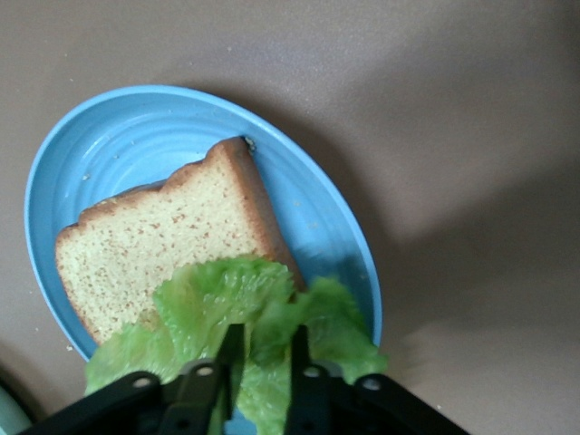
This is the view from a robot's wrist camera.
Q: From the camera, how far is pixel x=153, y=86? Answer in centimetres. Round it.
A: I'd say 14cm.
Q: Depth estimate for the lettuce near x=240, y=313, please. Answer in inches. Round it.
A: It's roughly 6in from the lens.
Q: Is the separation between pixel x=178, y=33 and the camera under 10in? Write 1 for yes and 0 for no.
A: 1
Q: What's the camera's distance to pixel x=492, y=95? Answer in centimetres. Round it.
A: Around 13cm.
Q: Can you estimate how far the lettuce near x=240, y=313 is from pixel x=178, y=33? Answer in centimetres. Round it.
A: Around 13cm.
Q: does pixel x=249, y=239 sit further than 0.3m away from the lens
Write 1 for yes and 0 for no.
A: 0
